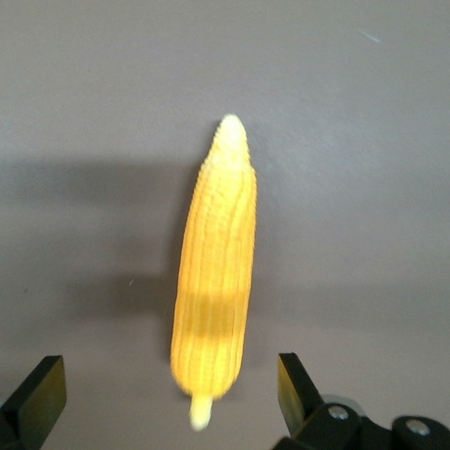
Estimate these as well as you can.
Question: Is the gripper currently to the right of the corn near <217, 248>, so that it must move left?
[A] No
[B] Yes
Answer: A

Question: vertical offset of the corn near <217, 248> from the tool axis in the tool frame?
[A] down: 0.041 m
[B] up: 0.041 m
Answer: B

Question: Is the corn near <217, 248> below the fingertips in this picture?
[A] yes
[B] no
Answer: B

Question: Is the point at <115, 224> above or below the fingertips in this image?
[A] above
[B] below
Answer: A

